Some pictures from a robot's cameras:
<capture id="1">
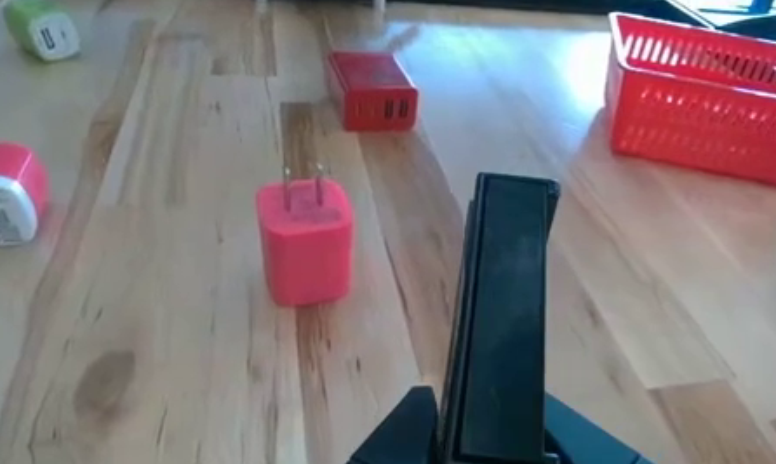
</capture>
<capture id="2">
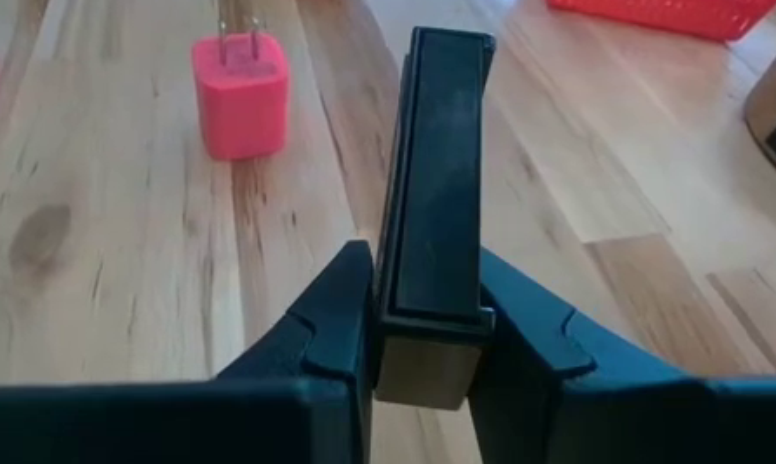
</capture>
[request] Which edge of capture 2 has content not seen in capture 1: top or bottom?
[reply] Bottom
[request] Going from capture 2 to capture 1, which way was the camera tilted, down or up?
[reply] Up
